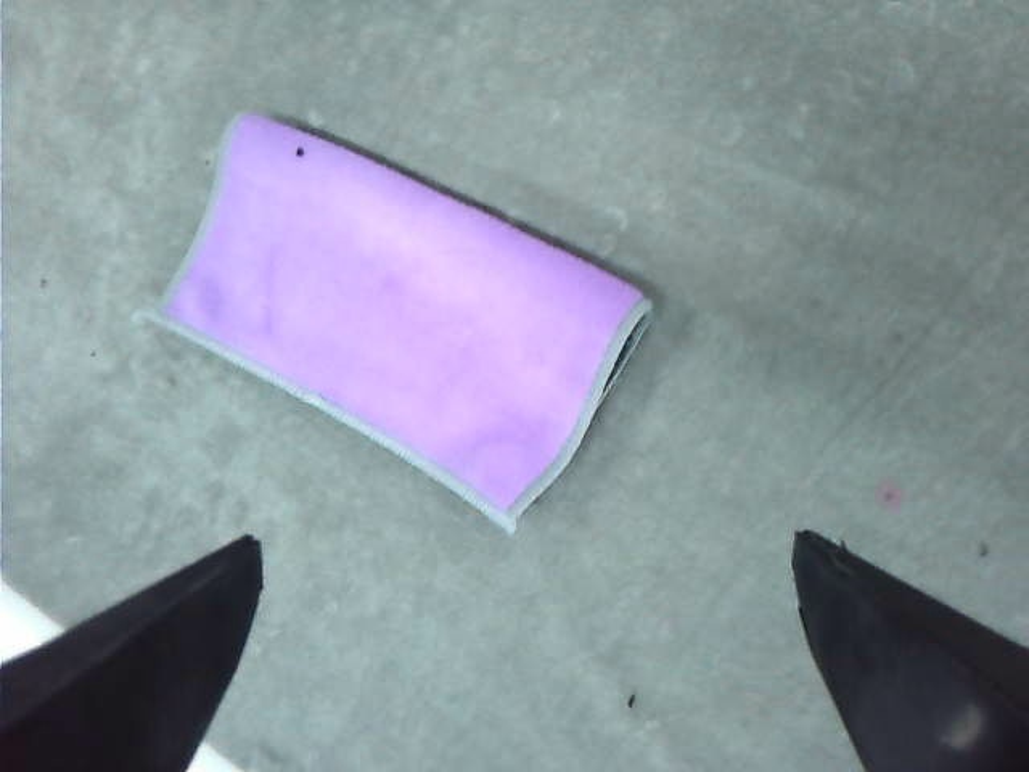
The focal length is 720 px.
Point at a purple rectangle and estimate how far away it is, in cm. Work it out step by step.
Position in the image: (404, 322)
Endpoints: (328, 414), (459, 194)
Apparent size = √((459 - 328)² + (414 - 194)²) = 256 px
Physical size ≈ 12.3 cm
Depth = focal length × physical size / apparent size = 720 × 12.3 / 256 = 34.6 cm
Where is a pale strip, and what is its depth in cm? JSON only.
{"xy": [18, 636], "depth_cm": 39.0}
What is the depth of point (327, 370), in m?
0.35
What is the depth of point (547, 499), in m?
0.33
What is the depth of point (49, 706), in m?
0.07
